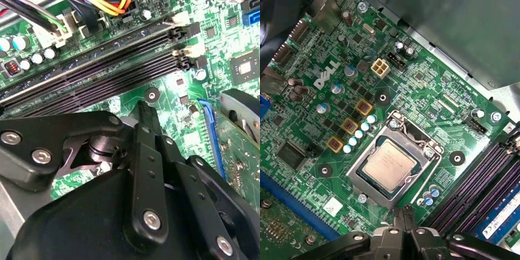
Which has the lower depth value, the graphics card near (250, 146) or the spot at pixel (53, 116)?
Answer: the spot at pixel (53, 116)
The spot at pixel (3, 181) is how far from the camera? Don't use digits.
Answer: sixty-eight millimetres
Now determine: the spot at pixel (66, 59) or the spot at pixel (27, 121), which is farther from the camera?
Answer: the spot at pixel (66, 59)
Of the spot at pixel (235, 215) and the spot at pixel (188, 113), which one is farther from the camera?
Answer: the spot at pixel (188, 113)
